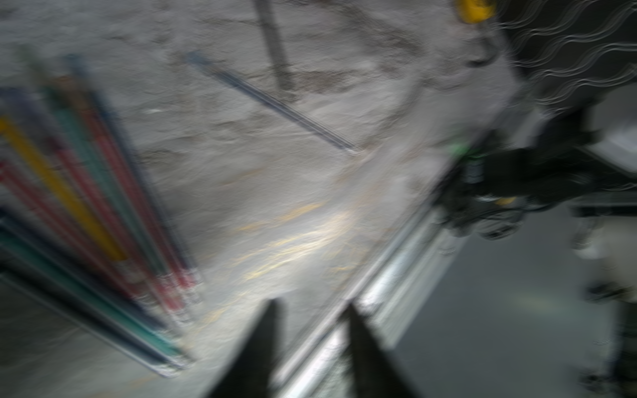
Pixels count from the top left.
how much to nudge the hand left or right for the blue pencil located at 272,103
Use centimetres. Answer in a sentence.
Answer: The lateral shift required before the jaws line up with the blue pencil located at 272,103 is 4.2cm to the left.
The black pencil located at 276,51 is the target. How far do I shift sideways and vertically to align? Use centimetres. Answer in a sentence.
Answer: Before approaching the black pencil located at 276,51, the arm must first move 4.0cm to the left and 10.2cm up.
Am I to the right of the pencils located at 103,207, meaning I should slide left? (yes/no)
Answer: yes
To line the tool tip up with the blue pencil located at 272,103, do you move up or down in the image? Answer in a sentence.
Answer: As shown by the wrist cam, the gripper reaches the blue pencil located at 272,103 in aim by moving up.
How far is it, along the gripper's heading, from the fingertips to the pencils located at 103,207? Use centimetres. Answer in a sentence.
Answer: The remaining forward travel before the fingers are even with the pencils located at 103,207 is 8.2cm.
